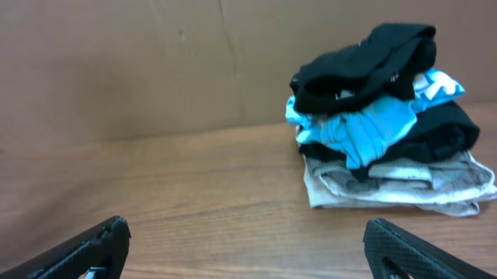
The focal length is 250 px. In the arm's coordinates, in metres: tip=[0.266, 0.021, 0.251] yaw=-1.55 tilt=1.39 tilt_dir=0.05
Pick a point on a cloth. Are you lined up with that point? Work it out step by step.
Cloth: at (373, 68)
Going straight down, the gripper lands: below the image
Offset right in the image ≈ 0.150 m
Offset up in the image ≈ 0.248 m
Image right, in the arm's axes = (cos(yaw), sin(yaw)) = (cos(-1.55), sin(-1.55)) = (0.021, -1.000)
Image up, in the arm's axes = (-sin(yaw), cos(yaw)) = (1.000, 0.021)
Move = offset right · image right + offset up · image up = 0.150 · (0.021, -1.000) + 0.248 · (1.000, 0.021) = (0.251, -0.145) m
New position = tip + move = (0.266, 0.021) + (0.251, -0.145) = (0.517, -0.124) m
Length of the move = √(0.251² + (-0.145)²) = 0.290 m
Lined up (within 0.02 m)? 0.290 ≥ 0.02, so no
